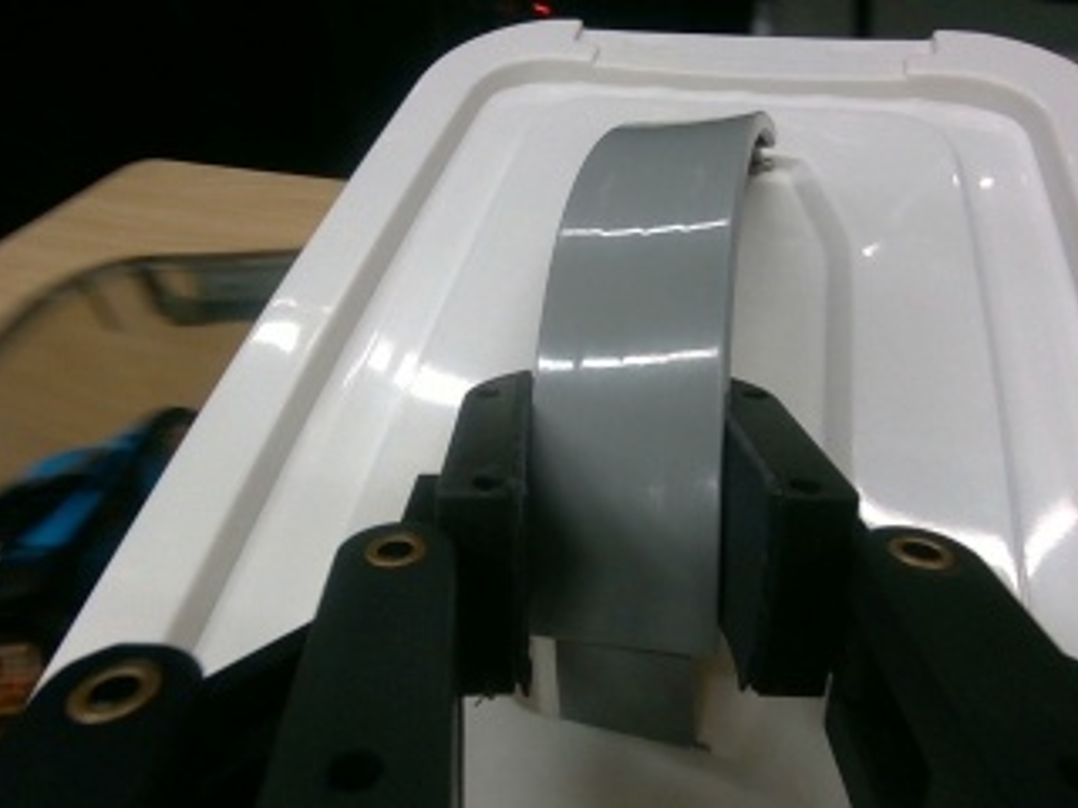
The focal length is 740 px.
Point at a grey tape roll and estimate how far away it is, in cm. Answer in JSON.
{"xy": [608, 483], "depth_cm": 9.1}
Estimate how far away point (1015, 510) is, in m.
0.115
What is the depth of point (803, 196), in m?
0.187
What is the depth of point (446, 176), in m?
0.204
